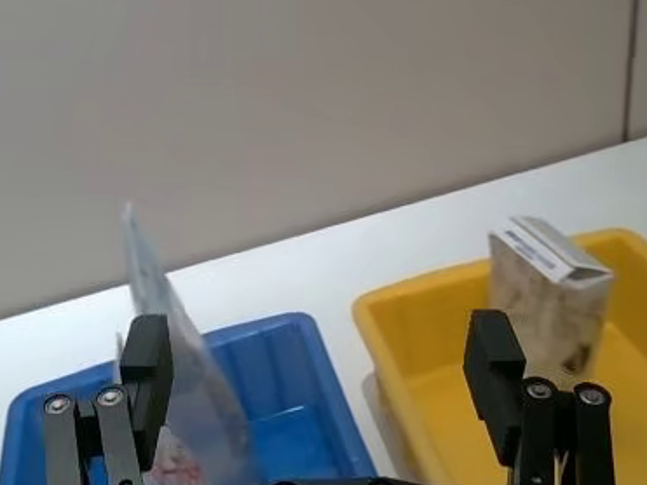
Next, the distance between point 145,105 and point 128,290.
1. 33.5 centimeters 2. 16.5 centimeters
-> 2. 16.5 centimeters
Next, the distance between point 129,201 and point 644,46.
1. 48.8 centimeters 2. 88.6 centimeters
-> 1. 48.8 centimeters
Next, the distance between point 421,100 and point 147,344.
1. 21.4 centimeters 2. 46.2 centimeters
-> 2. 46.2 centimeters
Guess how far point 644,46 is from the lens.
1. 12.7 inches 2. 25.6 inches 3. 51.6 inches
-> 2. 25.6 inches
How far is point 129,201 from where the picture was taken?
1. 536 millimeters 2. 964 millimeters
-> 1. 536 millimeters
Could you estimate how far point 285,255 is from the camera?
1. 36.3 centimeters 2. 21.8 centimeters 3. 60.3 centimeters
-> 3. 60.3 centimeters
